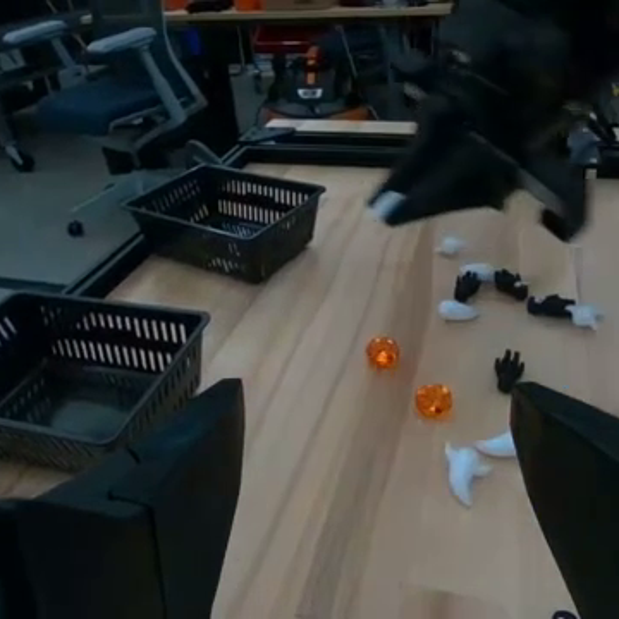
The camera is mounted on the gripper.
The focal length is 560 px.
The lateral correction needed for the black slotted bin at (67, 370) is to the left.
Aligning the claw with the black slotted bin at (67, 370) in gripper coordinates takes 21 centimeters left and 12 centimeters down.
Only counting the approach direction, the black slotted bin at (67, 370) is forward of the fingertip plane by 26 centimeters.
